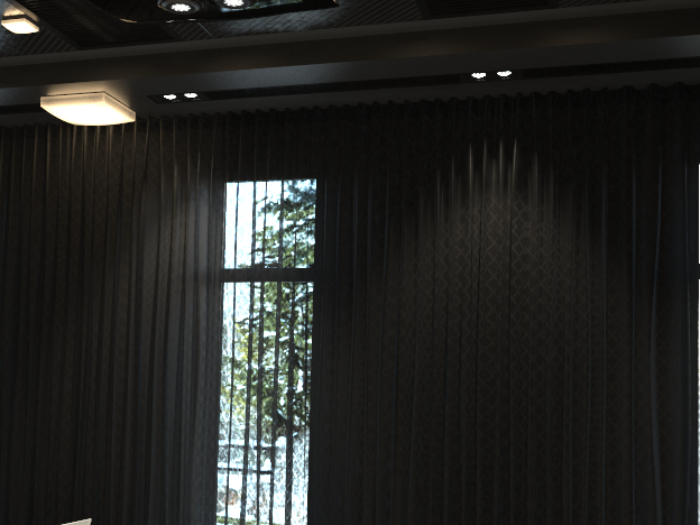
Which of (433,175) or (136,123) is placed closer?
(433,175)

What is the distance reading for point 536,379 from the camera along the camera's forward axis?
6.42 m

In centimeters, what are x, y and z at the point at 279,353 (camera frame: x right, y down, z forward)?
(-48, 63, 678)

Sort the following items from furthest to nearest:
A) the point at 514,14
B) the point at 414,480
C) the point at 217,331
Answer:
the point at 217,331
the point at 414,480
the point at 514,14

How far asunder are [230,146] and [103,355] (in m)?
1.76

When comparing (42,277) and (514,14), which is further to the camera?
(42,277)

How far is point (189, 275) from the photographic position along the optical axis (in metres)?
7.06

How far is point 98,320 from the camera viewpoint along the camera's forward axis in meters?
7.26

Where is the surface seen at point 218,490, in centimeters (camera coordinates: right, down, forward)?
(-91, 158, 675)

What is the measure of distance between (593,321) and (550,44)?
1764 mm

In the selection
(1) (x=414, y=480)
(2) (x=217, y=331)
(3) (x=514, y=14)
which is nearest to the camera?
(3) (x=514, y=14)

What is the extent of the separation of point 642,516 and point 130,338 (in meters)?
3.63

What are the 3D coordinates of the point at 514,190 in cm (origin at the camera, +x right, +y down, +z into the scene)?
(105, -46, 656)

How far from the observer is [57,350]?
7.23 metres

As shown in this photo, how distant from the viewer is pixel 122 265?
23.7 ft

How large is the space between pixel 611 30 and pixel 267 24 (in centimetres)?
197

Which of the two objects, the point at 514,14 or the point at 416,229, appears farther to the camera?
the point at 416,229

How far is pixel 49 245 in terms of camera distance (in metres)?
7.36

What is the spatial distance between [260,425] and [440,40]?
2.75m

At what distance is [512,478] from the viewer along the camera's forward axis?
6329 mm

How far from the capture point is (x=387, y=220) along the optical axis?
22.0 ft

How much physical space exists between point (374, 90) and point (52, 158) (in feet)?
8.30

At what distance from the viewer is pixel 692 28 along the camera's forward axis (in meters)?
5.75
